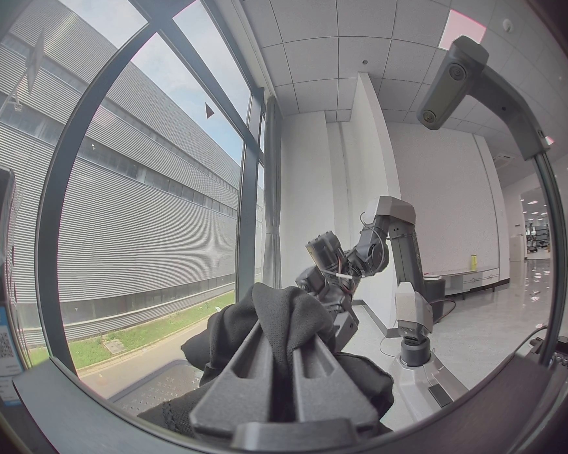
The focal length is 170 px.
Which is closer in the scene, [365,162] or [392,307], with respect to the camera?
[392,307]

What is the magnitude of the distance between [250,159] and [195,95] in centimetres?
85.5

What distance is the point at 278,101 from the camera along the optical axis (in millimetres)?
2116

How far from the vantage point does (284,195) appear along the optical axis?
7.173 feet

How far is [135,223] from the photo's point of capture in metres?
0.59

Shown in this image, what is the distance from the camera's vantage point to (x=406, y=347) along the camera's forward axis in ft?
1.08

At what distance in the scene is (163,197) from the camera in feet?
2.51

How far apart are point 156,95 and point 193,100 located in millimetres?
346

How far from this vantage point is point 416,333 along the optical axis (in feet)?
1.03

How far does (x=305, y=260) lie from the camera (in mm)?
2032

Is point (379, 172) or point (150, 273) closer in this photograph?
point (150, 273)

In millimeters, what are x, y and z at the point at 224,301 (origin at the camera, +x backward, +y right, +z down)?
(-1337, -507, 644)

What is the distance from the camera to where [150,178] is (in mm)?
682

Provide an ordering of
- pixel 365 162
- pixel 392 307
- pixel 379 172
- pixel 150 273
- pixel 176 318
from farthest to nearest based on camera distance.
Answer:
pixel 365 162 > pixel 379 172 > pixel 392 307 > pixel 176 318 > pixel 150 273

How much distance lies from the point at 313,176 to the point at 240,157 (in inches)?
38.77

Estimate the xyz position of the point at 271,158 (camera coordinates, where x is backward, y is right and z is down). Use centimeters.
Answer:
(-190.7, -13.9, -81.4)

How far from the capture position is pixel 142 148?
23.60 inches

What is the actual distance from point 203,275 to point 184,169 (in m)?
0.72

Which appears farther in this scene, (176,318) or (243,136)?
(243,136)

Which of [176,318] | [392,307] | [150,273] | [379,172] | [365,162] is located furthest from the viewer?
[365,162]

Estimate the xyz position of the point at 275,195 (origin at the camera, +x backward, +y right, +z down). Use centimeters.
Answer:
(-191.5, -9.6, -36.4)

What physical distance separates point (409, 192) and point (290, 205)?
5.768 ft

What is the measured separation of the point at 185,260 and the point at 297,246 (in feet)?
4.53
